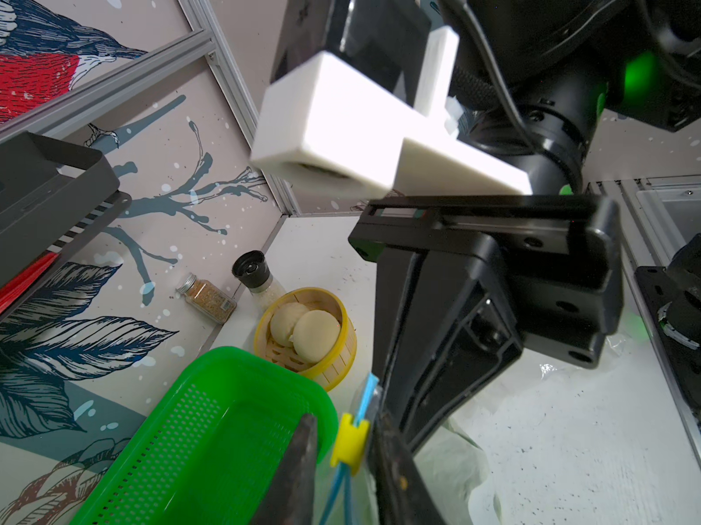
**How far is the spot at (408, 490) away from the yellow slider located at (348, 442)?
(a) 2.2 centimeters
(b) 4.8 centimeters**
a

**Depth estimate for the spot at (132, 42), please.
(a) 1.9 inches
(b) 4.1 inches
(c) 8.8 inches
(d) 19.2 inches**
d

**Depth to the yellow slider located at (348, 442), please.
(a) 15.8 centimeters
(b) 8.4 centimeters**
b

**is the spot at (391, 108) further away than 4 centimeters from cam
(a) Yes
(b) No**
a

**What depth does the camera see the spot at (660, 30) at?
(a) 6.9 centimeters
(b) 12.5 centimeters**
b

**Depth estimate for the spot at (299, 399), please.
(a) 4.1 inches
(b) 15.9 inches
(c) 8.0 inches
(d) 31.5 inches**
b

